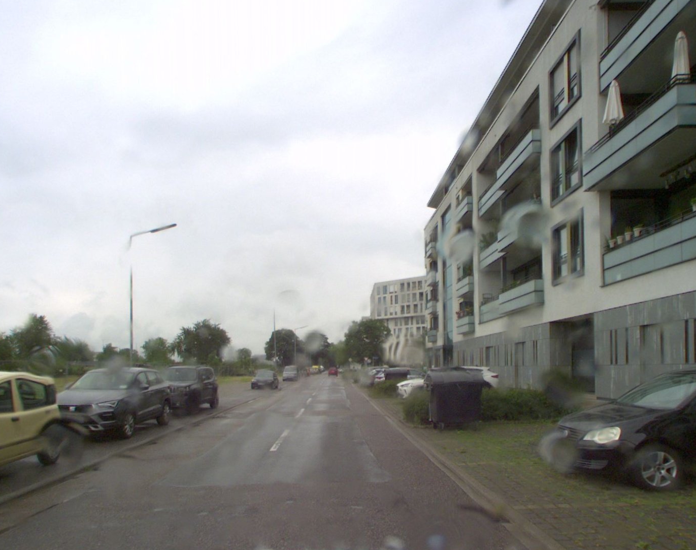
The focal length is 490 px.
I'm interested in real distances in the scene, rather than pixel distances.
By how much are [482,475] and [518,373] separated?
2125 cm

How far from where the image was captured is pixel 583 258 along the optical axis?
20.2 meters

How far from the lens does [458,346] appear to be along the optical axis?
3917 cm

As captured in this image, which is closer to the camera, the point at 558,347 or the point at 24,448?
the point at 24,448

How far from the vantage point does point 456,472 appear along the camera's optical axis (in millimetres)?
7354

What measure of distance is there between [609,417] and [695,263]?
10.1 meters

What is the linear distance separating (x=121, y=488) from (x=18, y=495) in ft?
4.16

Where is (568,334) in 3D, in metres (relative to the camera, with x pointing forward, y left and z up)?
(22.98, -10.13, -2.75)

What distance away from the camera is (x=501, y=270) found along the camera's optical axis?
3027 cm

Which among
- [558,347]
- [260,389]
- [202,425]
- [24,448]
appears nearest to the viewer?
[24,448]

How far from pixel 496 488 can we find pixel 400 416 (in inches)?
419

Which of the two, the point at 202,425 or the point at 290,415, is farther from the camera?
the point at 290,415

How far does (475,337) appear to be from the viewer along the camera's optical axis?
3450cm

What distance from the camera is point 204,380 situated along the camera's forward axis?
17.4m

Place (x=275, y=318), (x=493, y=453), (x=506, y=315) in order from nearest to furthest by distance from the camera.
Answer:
(x=493, y=453) < (x=506, y=315) < (x=275, y=318)

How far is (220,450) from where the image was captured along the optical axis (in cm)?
943

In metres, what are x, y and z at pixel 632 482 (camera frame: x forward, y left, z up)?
(5.72, -3.42, -2.45)

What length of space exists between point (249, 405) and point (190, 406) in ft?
21.1

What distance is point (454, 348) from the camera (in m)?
40.7

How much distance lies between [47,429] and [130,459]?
5.32ft

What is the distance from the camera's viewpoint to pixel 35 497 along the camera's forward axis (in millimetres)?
5943

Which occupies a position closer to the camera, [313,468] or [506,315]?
[313,468]

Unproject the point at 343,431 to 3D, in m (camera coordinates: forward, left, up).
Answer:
(12.03, 0.11, -3.91)
